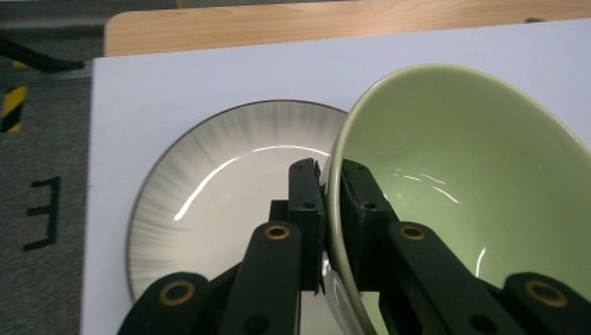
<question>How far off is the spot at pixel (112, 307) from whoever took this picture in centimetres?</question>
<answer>I'd estimate 16.9 centimeters.</answer>
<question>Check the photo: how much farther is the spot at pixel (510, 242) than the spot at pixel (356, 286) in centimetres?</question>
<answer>5.8 centimeters.</answer>
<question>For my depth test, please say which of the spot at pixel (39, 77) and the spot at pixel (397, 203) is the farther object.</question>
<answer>It's the spot at pixel (39, 77).</answer>
